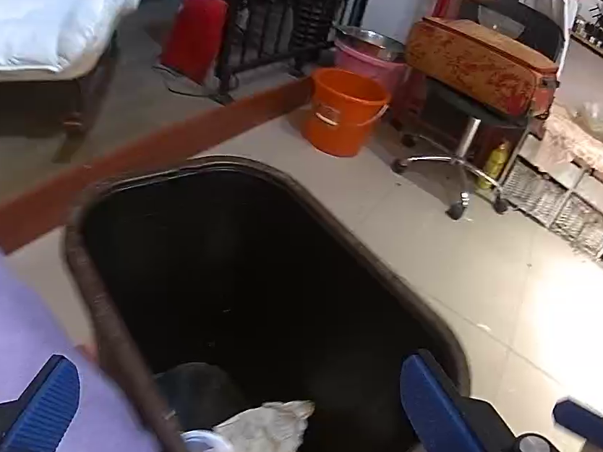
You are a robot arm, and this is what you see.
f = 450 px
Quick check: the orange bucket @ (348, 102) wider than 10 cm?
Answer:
yep
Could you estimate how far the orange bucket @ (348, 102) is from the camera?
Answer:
Roughly 146.7 cm.
